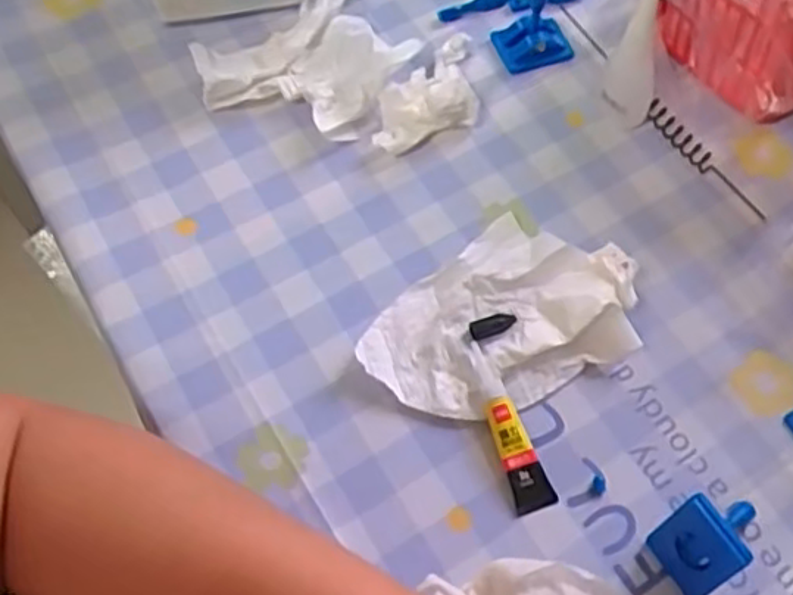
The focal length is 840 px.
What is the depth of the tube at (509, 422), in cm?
40.4
